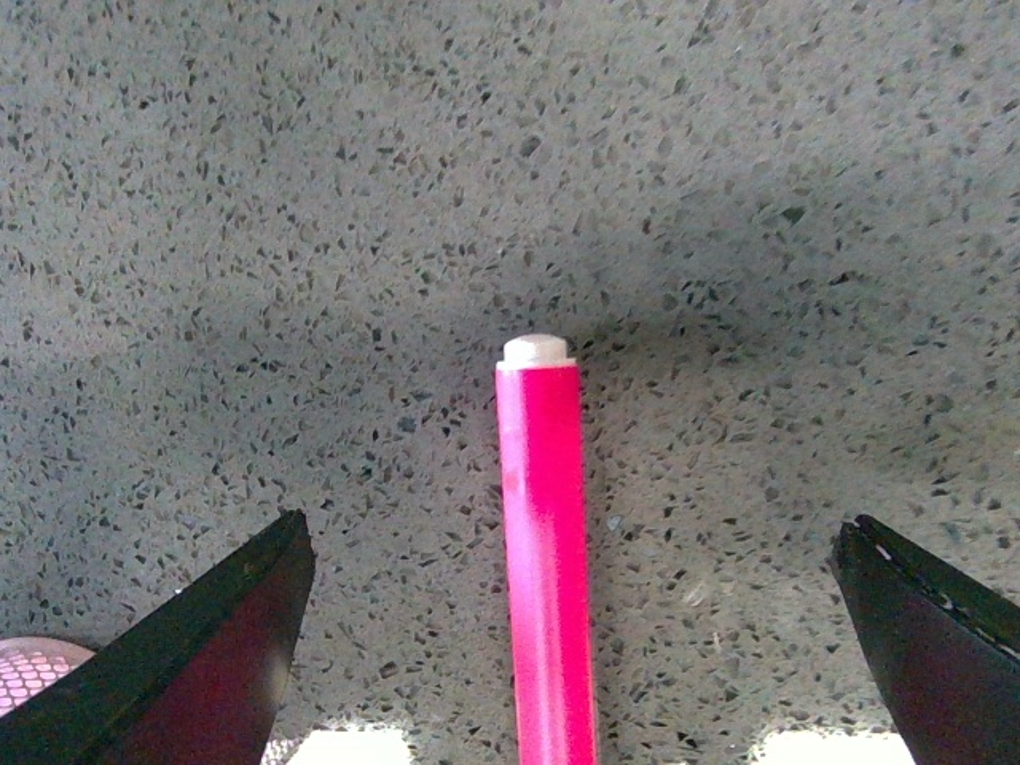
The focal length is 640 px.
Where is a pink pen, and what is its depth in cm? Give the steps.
Pixel: (536, 375)
Endpoints: (507, 552), (585, 548)
Apparent size = √((585 - 507)² + (552 - 548)²) = 78 px
Real size ≈ 1.5 cm
Depth = focal length × real size / apparent size = 640 × 1.5 / 78 = 12.3 cm
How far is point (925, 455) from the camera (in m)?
0.115
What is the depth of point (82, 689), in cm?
6.3
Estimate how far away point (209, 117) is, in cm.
13.5
